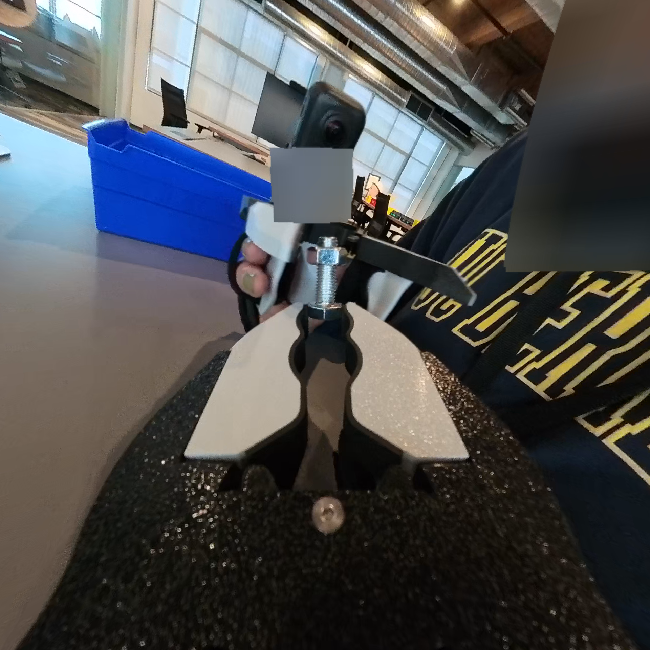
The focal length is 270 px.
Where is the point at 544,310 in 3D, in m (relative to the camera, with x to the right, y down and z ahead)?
(0.142, -0.009, 0.177)

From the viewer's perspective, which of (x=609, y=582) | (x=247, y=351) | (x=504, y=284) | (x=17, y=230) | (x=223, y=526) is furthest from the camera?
(x=17, y=230)

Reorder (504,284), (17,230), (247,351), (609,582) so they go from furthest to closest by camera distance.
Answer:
1. (17,230)
2. (504,284)
3. (609,582)
4. (247,351)

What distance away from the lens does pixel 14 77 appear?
3.419 metres

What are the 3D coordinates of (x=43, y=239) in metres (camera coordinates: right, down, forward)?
(-0.271, -0.082, 0.262)

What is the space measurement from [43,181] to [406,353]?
526mm

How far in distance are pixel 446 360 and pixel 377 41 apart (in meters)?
5.694

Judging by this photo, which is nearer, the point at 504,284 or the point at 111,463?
the point at 111,463

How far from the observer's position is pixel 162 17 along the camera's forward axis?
4.555 meters

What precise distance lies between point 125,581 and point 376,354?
77 mm

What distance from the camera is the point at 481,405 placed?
76 millimetres

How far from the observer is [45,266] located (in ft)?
0.765

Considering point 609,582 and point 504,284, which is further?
point 504,284

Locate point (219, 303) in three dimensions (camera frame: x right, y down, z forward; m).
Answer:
(-0.116, -0.024, 0.300)

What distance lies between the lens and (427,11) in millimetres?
3481

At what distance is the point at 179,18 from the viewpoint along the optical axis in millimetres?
4613

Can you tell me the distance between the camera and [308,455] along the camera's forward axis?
0.188 m

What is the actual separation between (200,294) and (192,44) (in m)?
6.999

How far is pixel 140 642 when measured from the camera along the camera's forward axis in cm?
3.7

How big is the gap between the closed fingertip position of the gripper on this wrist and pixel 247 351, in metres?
0.059

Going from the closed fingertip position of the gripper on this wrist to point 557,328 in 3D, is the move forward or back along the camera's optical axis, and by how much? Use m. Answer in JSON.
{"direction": "forward", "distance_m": 0.026}

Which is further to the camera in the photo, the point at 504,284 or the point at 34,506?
the point at 504,284

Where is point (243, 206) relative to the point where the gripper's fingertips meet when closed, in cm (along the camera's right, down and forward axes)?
(-4.8, -6.1, 1.7)

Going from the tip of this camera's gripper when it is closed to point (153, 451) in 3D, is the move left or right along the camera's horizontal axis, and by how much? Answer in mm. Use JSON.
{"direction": "left", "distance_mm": 40}

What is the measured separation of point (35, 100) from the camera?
11.817 feet

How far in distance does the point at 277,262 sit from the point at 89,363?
0.141 meters

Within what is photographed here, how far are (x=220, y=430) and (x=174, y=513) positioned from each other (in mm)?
19
